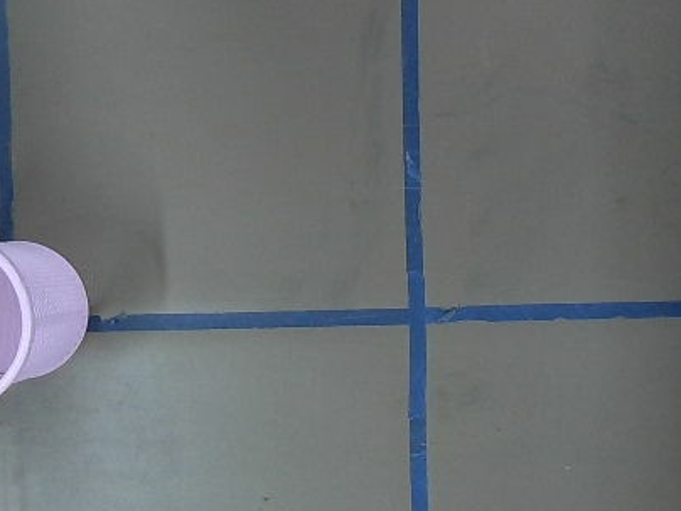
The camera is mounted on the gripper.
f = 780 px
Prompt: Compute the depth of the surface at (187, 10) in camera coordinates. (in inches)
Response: 18.8 in

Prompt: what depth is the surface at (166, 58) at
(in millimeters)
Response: 476 mm

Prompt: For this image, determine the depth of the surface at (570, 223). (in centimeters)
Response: 47.5 cm

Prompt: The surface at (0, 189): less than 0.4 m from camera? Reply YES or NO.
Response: NO

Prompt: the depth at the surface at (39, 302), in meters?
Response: 0.399 m

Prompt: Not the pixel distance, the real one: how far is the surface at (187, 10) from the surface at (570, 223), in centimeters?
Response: 26.2 cm

